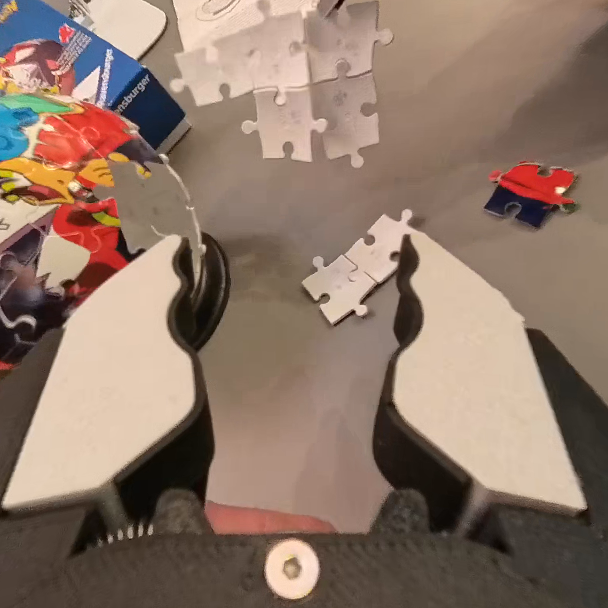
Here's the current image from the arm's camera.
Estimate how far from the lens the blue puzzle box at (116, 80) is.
about 25.1 cm
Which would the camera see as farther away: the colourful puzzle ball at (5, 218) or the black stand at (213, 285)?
the black stand
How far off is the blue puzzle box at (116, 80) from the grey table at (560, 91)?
about 24.6 cm
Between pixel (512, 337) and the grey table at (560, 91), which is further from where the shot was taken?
the grey table at (560, 91)
